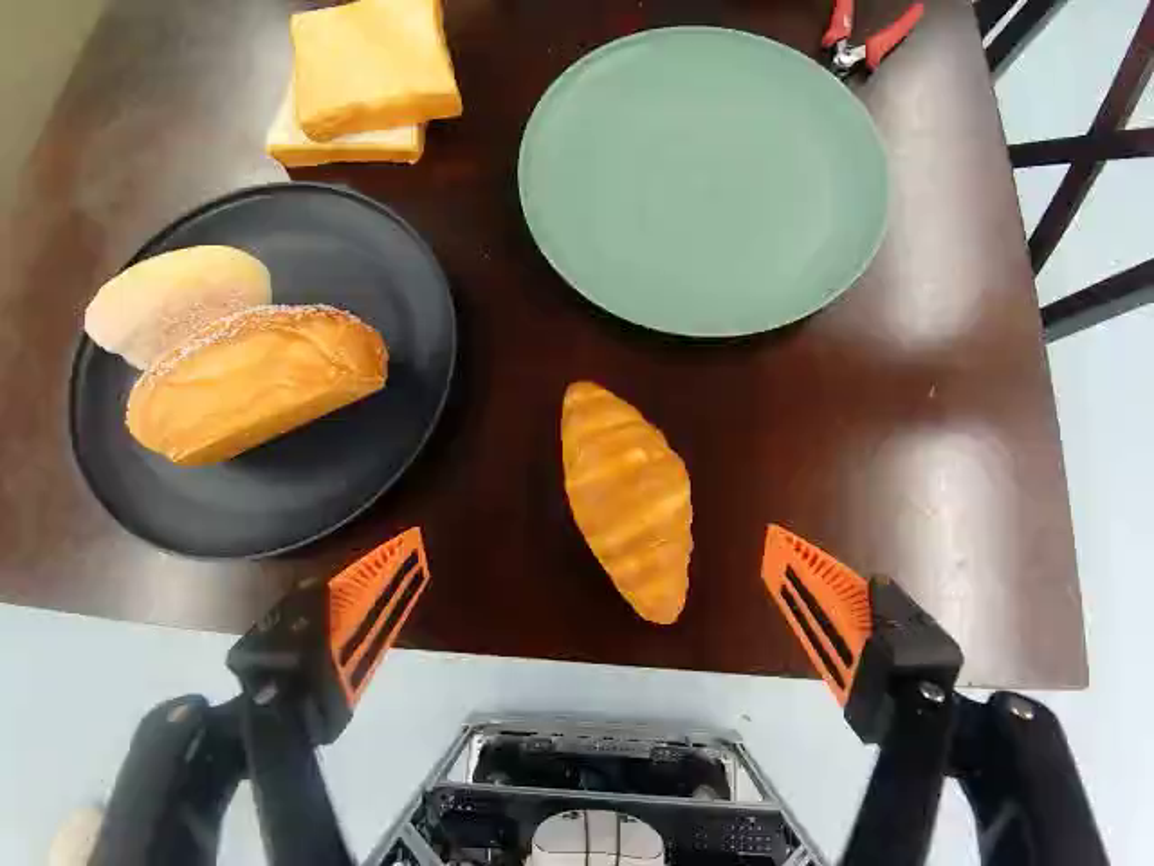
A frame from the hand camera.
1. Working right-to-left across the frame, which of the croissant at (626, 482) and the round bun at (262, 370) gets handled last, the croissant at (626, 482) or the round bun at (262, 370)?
the round bun
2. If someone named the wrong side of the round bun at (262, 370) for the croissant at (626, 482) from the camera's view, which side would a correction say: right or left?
right
